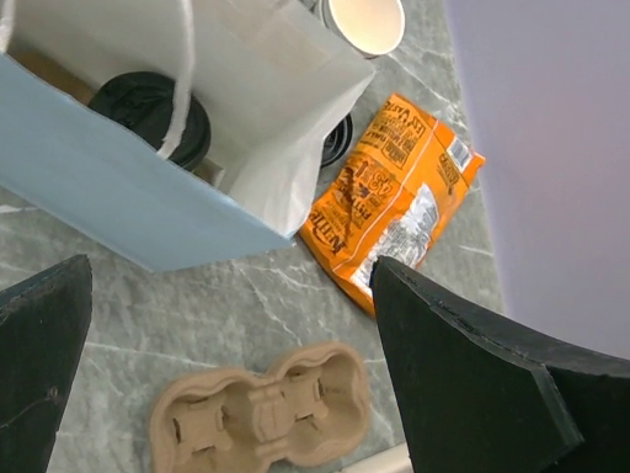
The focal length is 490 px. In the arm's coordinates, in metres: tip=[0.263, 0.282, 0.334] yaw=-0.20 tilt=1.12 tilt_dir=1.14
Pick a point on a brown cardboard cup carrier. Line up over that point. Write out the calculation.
Brown cardboard cup carrier: at (224, 421)
Spot straight below the gripper: (97, 289)
Offset right in the image ≈ 0.119 m
Offset up in the image ≈ -0.121 m
Image right, in the arm's axes = (cos(yaw), sin(yaw)) = (cos(-0.20), sin(-0.20)) = (0.980, -0.199)
Image up, in the arm's axes = (-sin(yaw), cos(yaw)) = (0.199, 0.980)
Move = offset right × image right + offset up × image up = 0.119 × (0.980, -0.199) + (-0.121) × (0.199, 0.980) = (0.093, -0.142) m
Target = tip + move = (0.263, 0.282) + (0.093, -0.142) = (0.356, 0.140) m
Length of the move = √(0.093² + (-0.142)²) = 0.170 m
Lined up to begin with (within 0.02 m)? 0.170 ≥ 0.02, so no
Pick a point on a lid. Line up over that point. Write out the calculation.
Lid: at (134, 99)
Spot straight below the gripper: (97, 289)
Offset right in the image ≈ 0.001 m
Offset up in the image ≈ 0.131 m
Image right, in the arm's axes = (cos(yaw), sin(yaw)) = (cos(-0.20), sin(-0.20)) = (0.980, -0.199)
Image up, in the arm's axes = (-sin(yaw), cos(yaw)) = (0.199, 0.980)
Move = offset right × image right + offset up × image up = 0.001 × (0.980, -0.199) + 0.131 × (0.199, 0.980) = (0.027, 0.128) m
Target = tip + move = (0.263, 0.282) + (0.027, 0.128) = (0.290, 0.410) m
Length of the move = √(0.027² + 0.128²) = 0.131 m
Lined up to begin with (within 0.02 m)? 0.131 ≥ 0.02, so no
